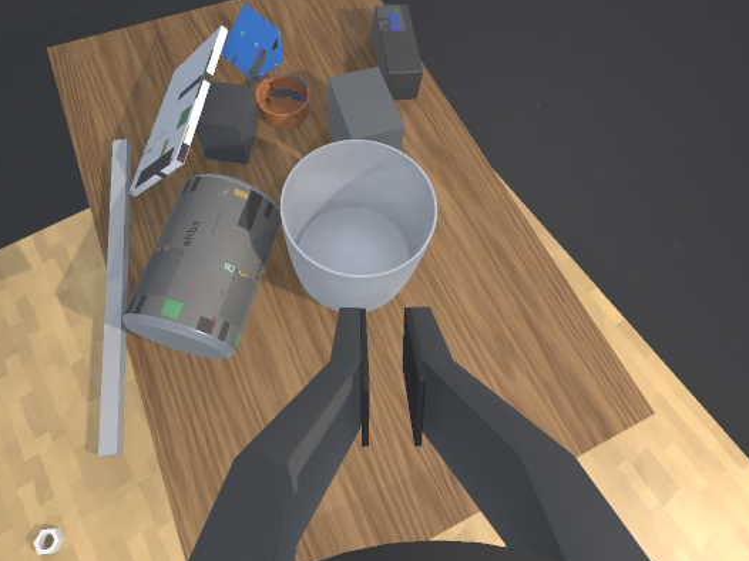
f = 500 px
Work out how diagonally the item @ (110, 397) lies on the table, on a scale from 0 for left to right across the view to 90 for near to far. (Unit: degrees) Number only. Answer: 80
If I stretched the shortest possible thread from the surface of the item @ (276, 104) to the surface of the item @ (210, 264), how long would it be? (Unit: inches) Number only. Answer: 4
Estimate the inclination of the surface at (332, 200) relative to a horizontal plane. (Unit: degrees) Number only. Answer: 84
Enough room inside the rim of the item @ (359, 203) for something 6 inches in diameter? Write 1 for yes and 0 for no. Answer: 0
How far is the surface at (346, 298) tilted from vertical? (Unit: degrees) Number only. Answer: 3
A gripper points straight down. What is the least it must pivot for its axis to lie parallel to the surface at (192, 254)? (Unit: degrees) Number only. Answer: 89
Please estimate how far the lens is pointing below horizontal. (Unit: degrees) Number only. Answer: 69
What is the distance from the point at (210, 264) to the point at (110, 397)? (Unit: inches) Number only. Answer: 5
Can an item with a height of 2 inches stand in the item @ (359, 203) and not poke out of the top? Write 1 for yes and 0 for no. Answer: 1
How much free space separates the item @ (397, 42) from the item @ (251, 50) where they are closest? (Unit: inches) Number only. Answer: 4
